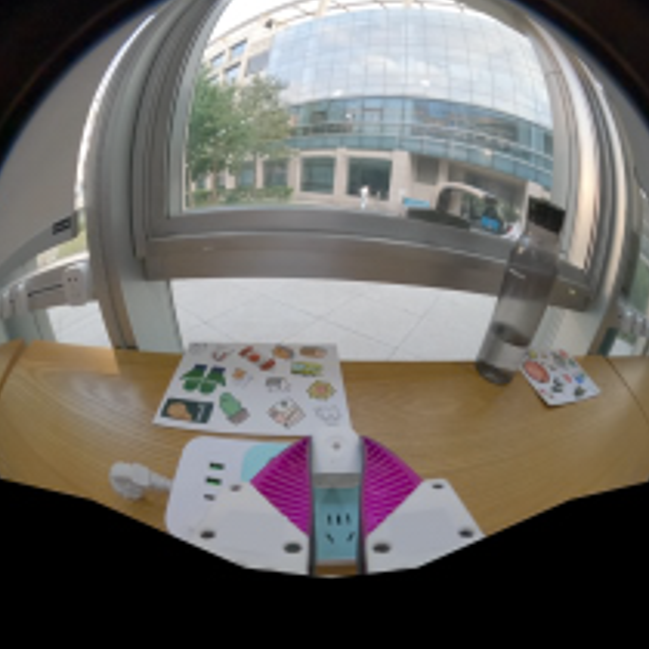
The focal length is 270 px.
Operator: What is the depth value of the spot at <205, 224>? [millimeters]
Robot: about 337 millimeters
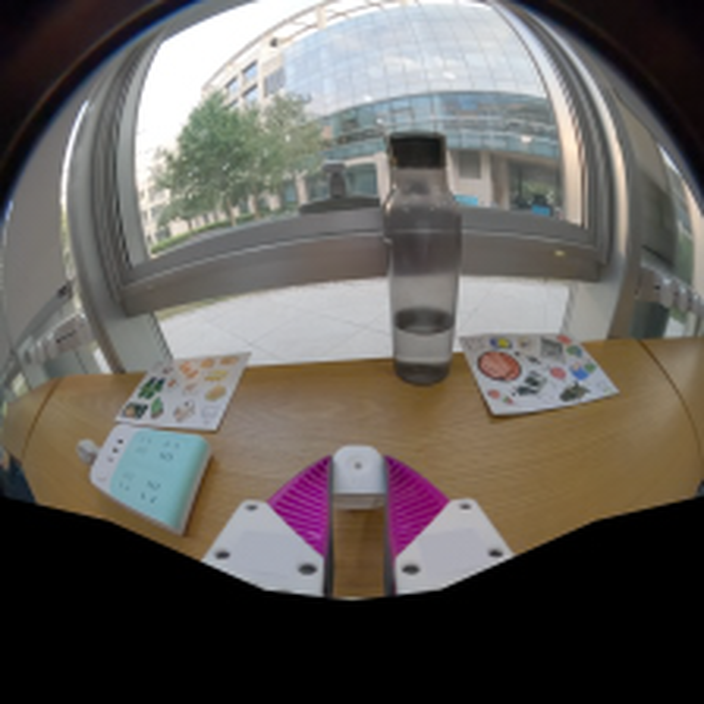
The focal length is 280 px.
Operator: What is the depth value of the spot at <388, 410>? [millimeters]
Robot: about 270 millimeters
